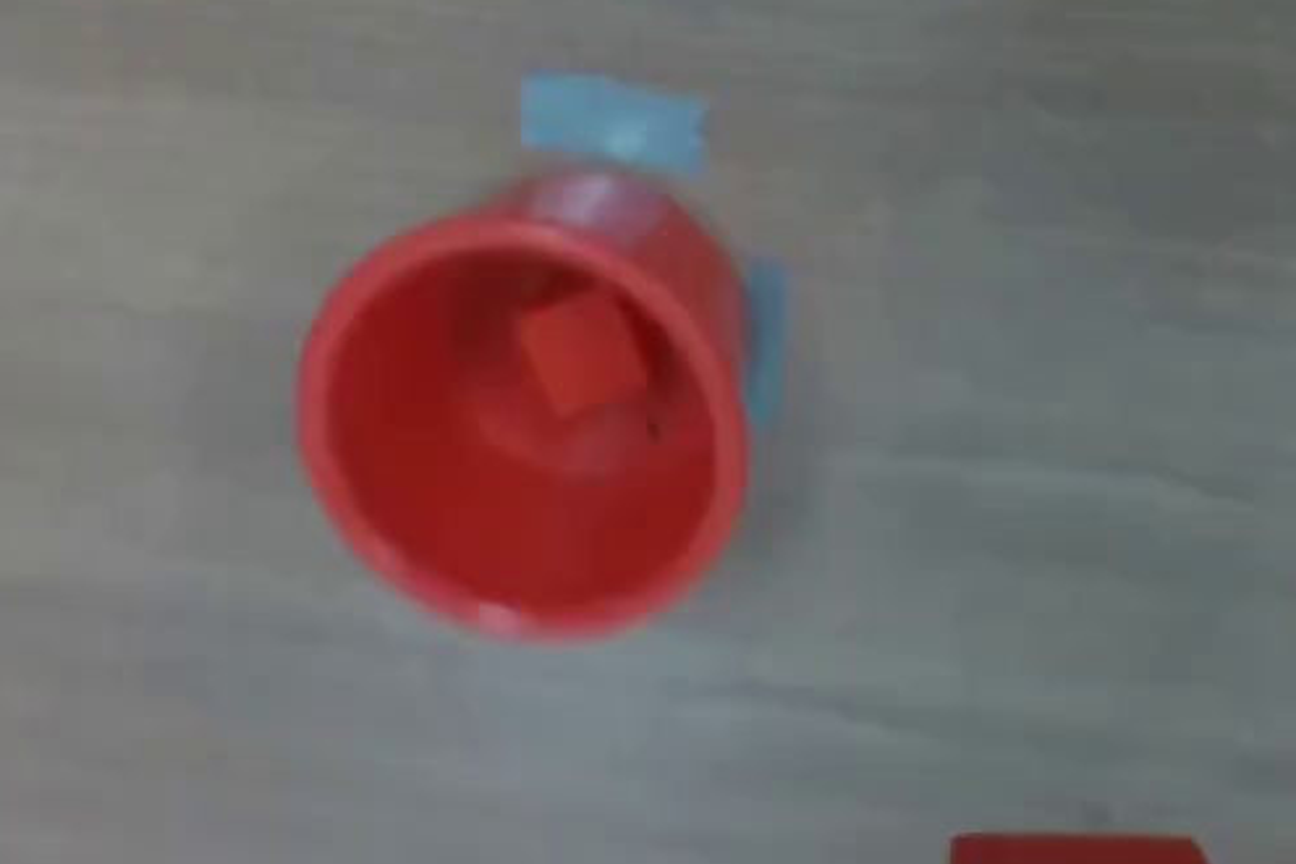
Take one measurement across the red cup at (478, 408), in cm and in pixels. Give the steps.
Physical size ≈ 9.4 cm
Edge pixels: (296, 417), (738, 397)
Size in the image = √((738 − 296)² + (417 − 397)²) = 442 px
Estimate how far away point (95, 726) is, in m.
0.468
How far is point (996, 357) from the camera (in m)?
0.390
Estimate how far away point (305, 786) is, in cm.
46.8
